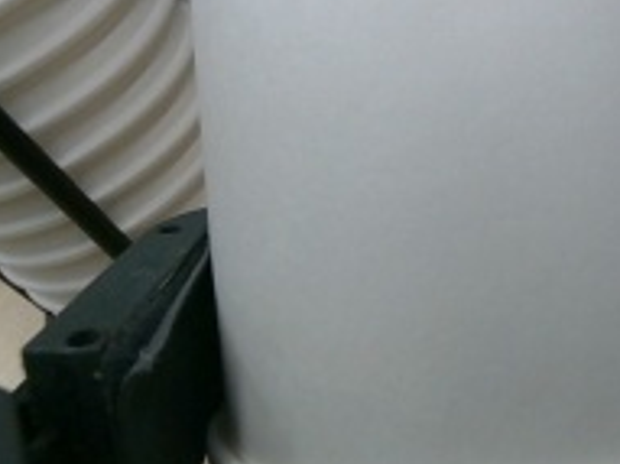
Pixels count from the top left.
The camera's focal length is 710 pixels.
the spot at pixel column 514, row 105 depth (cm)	6.0
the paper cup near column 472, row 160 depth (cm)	6.1
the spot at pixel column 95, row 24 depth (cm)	16.4
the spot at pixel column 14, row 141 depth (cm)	16.0
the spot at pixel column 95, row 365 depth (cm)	6.9
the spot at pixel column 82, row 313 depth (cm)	7.7
